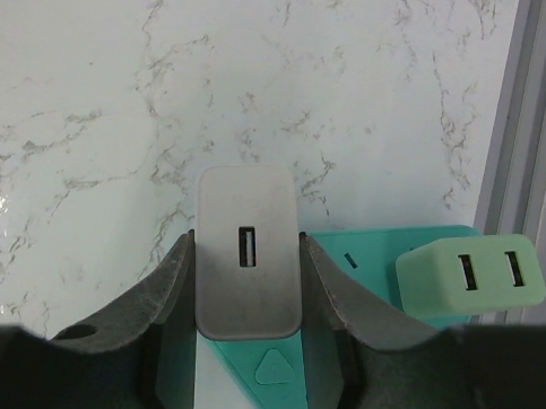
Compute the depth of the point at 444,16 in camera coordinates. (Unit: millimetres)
About 260 mm from the camera.
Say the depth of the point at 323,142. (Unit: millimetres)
237 mm.
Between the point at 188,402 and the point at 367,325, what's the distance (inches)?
About 2.3 in, straight-line.
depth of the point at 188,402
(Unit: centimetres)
Somewhere near 11.2 cm.
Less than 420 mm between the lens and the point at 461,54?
Yep
